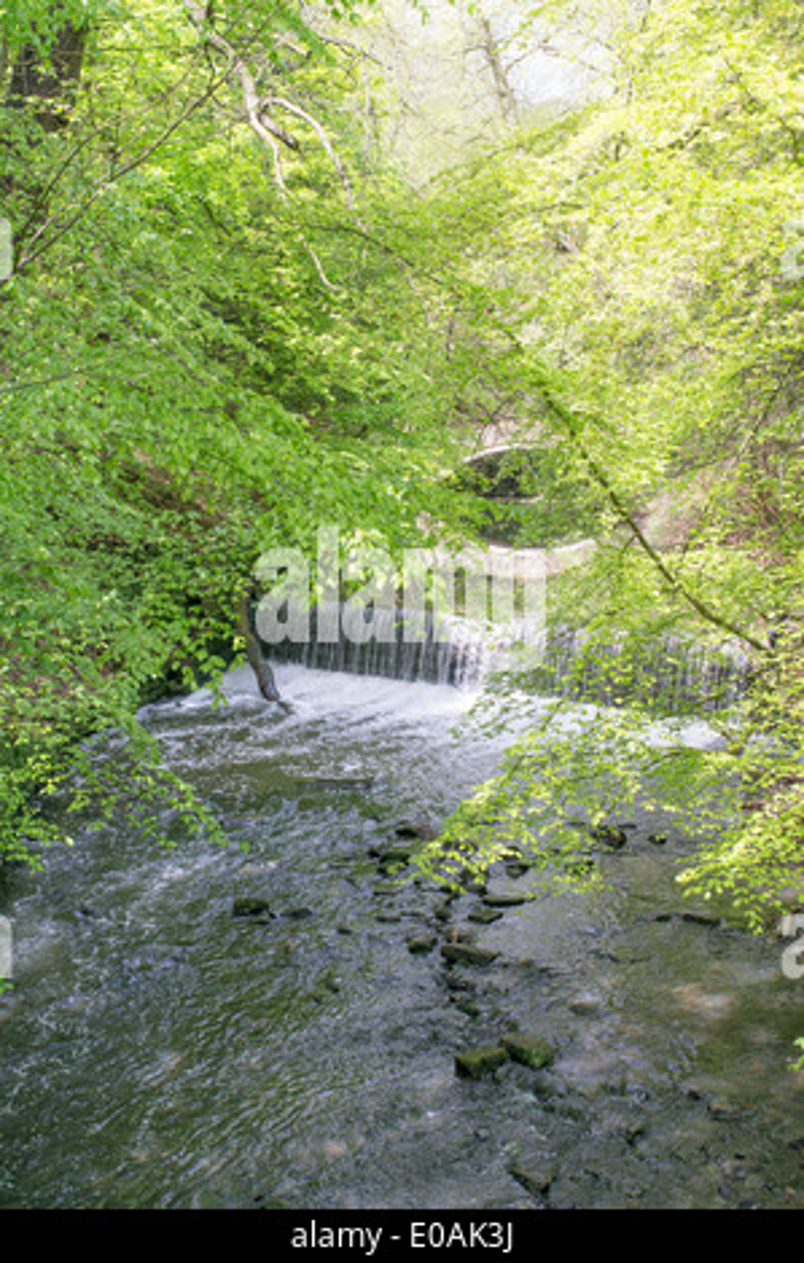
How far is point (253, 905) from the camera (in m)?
6.70
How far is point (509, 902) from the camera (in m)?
6.85
